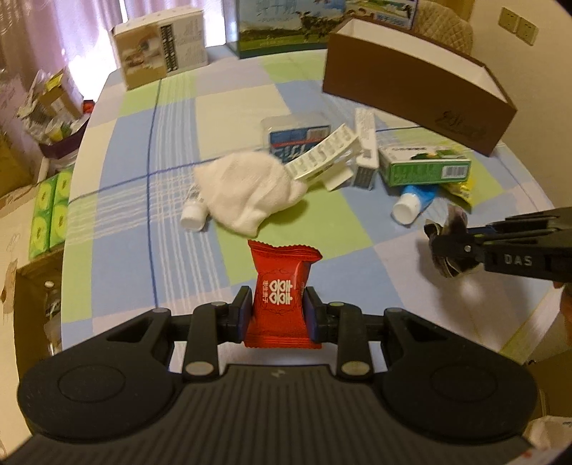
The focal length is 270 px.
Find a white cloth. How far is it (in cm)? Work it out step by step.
Location: (243, 187)
Edge pixels: (210, 213), (277, 159)
Span in pixels = sqrt((277 - 210)**2 + (213 - 159)**2) = 86 px
Real span ~ 8.2 cm
Distance from the camera = focal length * real span / span in pixels = 270 * 8.2 / 86 = 25.7 cm
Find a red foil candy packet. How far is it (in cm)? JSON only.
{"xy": [277, 323], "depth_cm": 13.6}
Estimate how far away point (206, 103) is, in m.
0.403
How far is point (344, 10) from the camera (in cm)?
51.7
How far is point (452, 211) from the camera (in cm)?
19.2
